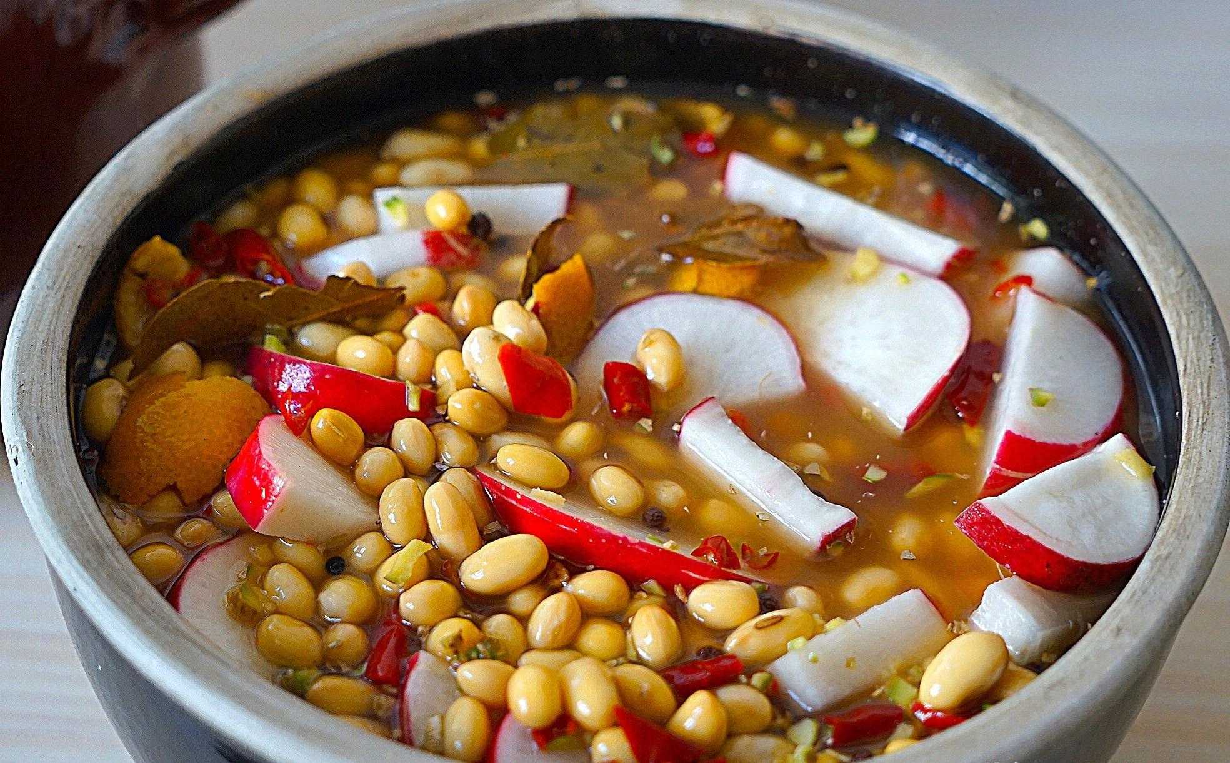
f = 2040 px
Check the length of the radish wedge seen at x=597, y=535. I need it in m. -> The estimate for the length of the radish wedge seen at x=597, y=535 is 0.042 metres.
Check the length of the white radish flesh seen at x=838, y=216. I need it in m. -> The estimate for the length of the white radish flesh seen at x=838, y=216 is 0.042 metres.
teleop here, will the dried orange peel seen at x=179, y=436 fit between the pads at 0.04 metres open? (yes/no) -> Yes
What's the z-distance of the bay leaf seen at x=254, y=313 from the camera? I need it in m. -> In camera coordinates, the bay leaf seen at x=254, y=313 has a depth of 0.317 metres.
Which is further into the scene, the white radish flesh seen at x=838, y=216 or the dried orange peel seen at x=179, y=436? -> Checking the white radish flesh seen at x=838, y=216 against the dried orange peel seen at x=179, y=436, the farther from the camera turns out to be the white radish flesh.
